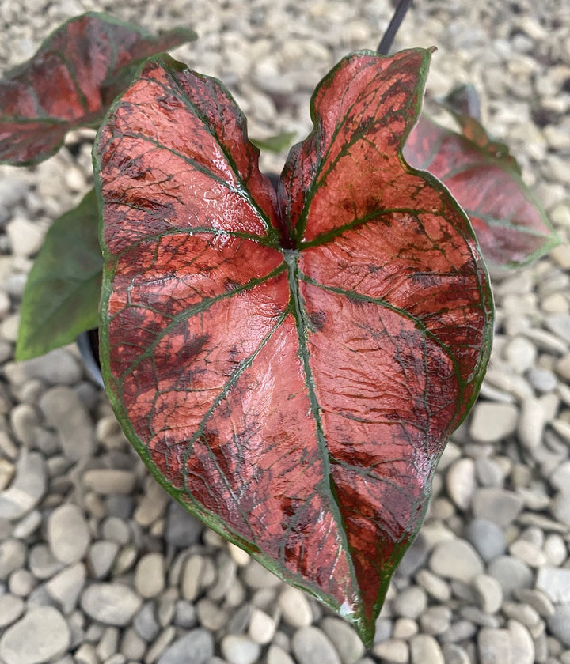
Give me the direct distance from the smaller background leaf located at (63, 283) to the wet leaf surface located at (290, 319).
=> About 12.9 centimeters
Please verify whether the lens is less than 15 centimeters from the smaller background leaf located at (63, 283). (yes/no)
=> No
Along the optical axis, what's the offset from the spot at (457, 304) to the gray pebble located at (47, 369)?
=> About 15.3 centimeters
